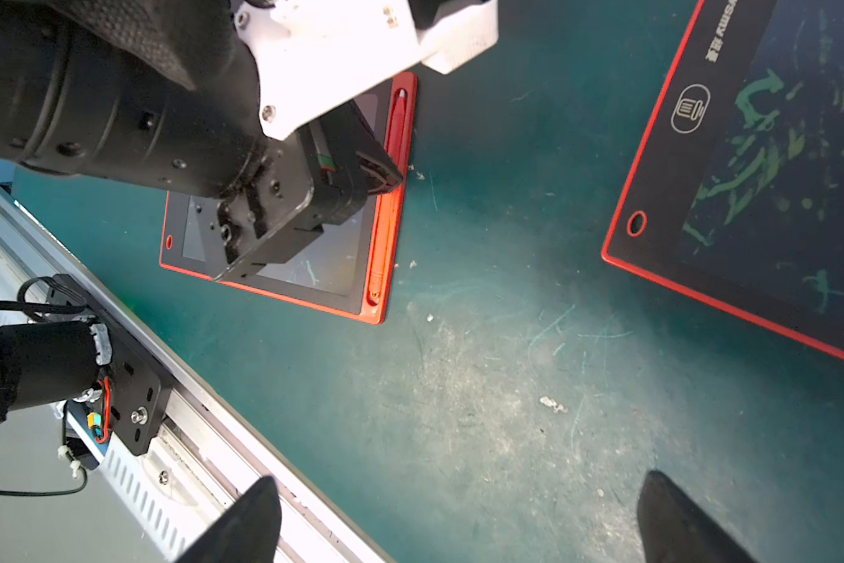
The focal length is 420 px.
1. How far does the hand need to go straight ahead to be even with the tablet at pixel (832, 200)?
Something like 100 millimeters.
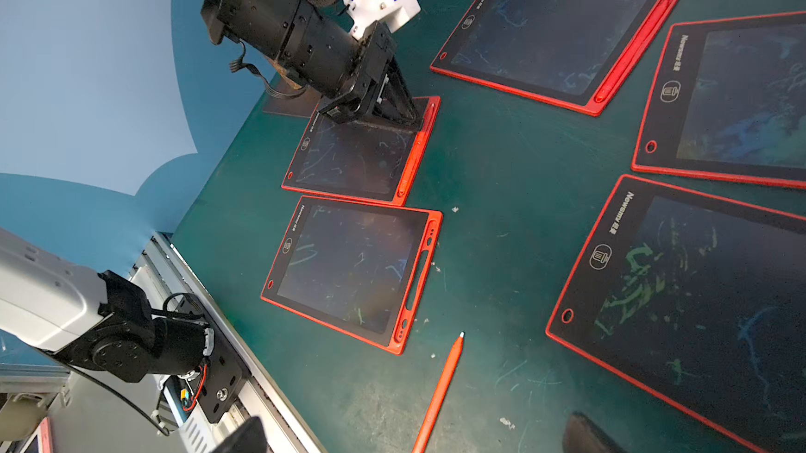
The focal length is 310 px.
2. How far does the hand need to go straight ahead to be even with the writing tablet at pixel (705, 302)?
Something like 122 millimeters.
